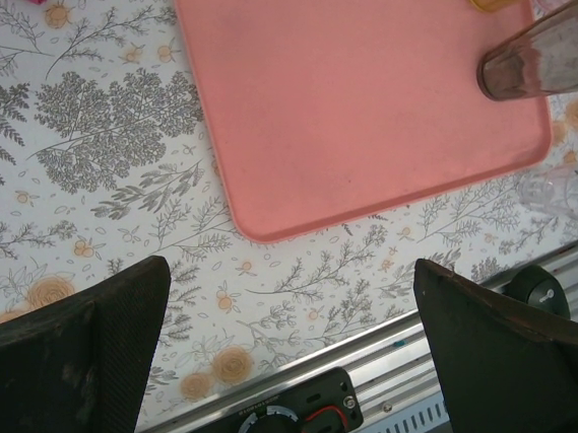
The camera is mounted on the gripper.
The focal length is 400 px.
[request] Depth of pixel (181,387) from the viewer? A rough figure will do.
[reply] 393 millimetres or so.
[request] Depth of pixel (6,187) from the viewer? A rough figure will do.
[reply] 344 millimetres or so.
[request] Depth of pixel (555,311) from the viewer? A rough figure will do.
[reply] 452 millimetres or so.
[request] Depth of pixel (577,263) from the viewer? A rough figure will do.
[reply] 496 millimetres or so.
